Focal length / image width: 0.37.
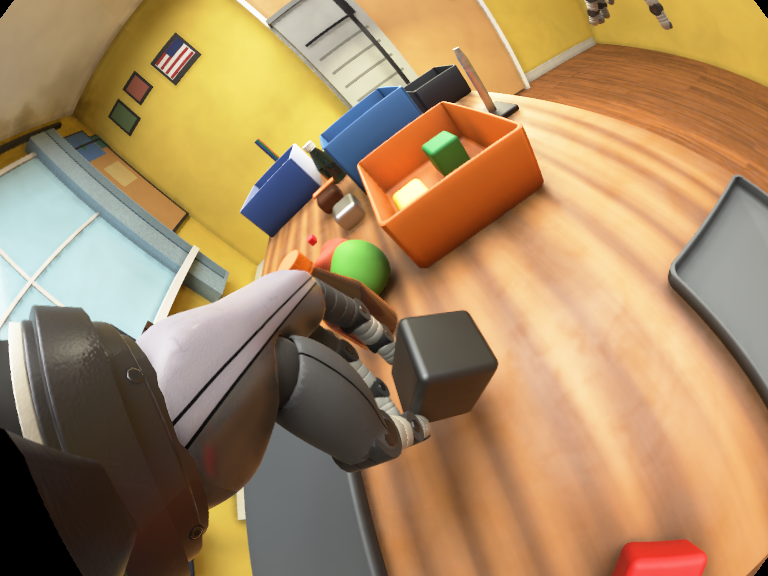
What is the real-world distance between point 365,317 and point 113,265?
1759 millimetres

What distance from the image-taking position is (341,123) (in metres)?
0.561

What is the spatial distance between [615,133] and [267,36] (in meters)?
2.190

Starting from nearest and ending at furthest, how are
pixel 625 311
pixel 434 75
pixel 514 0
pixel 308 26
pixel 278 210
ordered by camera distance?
pixel 625 311
pixel 434 75
pixel 278 210
pixel 308 26
pixel 514 0

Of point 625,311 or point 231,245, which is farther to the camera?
point 231,245

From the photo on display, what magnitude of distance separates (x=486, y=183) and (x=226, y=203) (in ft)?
7.630

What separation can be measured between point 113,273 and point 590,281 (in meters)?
1.861

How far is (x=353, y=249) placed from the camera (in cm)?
30.3

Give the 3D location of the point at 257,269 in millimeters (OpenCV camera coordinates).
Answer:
(-1126, -165, 2343)

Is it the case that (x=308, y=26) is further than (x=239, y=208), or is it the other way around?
(x=239, y=208)

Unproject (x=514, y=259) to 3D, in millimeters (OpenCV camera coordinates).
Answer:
(124, -27, 248)

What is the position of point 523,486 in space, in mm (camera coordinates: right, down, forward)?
(94, 134, 141)

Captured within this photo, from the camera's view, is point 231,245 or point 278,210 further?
point 231,245

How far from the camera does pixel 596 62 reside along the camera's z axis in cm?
142.3

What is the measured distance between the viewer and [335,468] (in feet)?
0.722

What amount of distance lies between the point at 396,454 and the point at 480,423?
0.127 meters

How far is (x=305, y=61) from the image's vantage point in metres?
1.420

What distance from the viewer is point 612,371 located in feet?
0.473

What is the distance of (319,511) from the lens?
0.200 m

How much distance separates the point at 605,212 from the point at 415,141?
0.312 meters

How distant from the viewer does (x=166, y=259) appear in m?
1.409

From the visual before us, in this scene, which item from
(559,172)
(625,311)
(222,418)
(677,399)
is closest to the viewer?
(222,418)

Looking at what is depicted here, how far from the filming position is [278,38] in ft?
4.364
